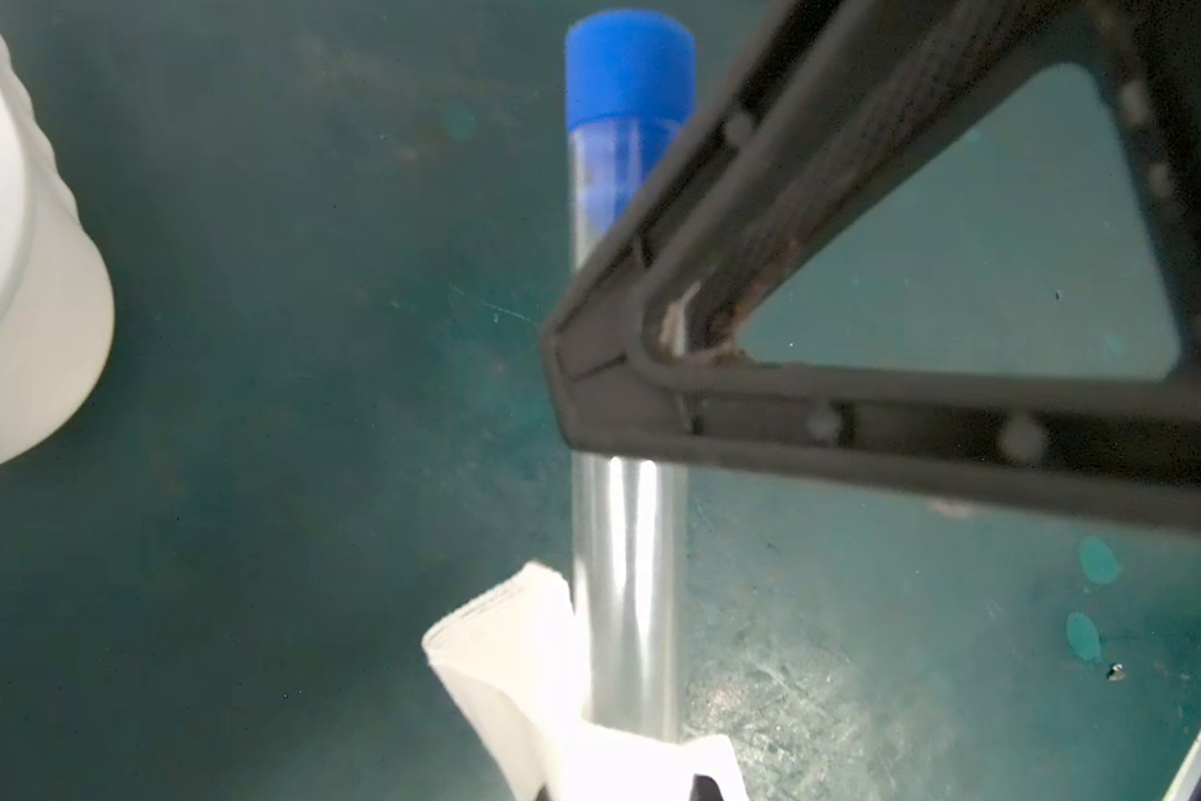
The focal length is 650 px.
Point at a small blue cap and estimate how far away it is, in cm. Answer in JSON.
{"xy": [625, 49], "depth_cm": 7.3}
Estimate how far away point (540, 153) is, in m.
0.22
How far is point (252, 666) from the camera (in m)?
0.18
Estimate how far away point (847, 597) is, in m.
0.22
